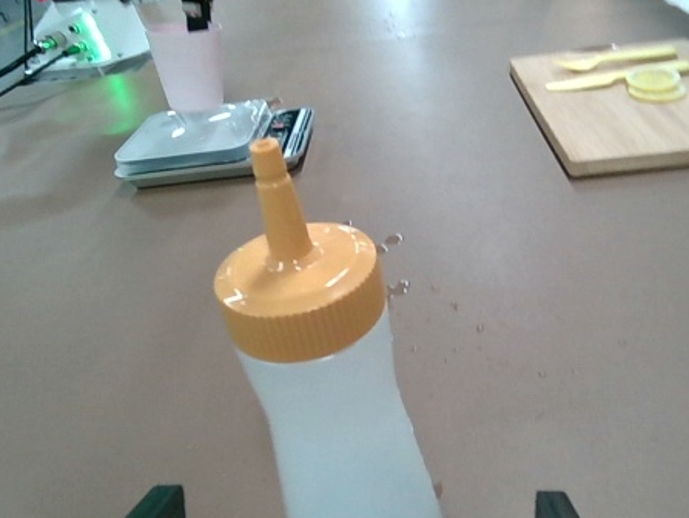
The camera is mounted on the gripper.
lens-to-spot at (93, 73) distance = 1126 millimetres.
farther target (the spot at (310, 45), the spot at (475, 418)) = The spot at (310, 45).
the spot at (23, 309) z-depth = 500 millimetres.
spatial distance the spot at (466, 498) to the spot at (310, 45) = 946 millimetres.
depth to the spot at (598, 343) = 354 millimetres.
